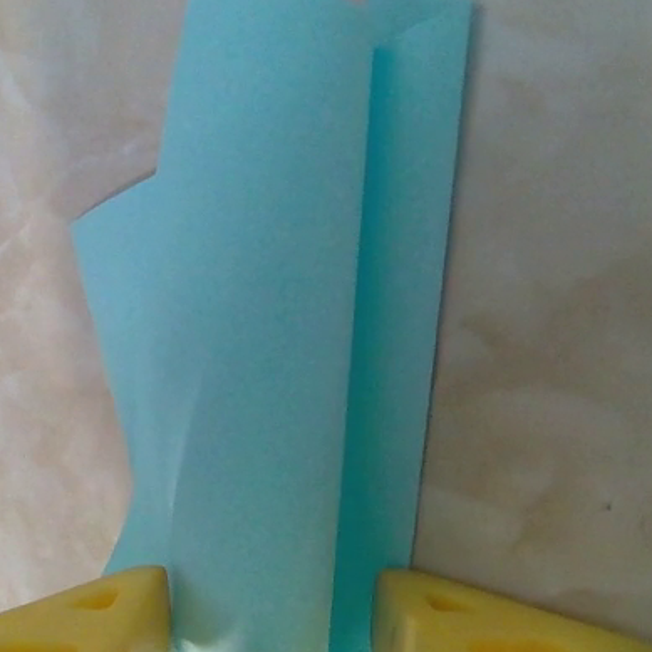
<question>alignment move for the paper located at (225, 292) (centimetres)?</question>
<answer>Left: 0.8 cm; up: 3.8 cm</answer>
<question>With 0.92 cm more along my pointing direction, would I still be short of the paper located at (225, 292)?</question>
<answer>Yes</answer>
